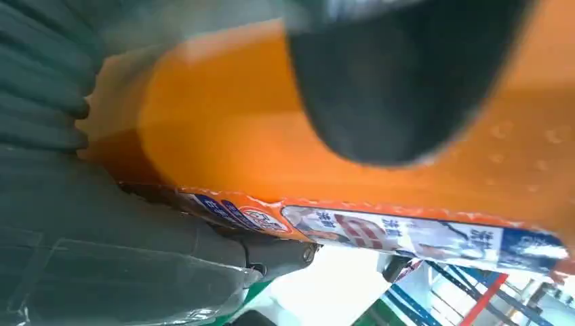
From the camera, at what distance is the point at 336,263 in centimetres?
82.1

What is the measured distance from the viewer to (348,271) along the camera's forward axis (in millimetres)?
884

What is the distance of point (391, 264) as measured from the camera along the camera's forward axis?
1.018 metres
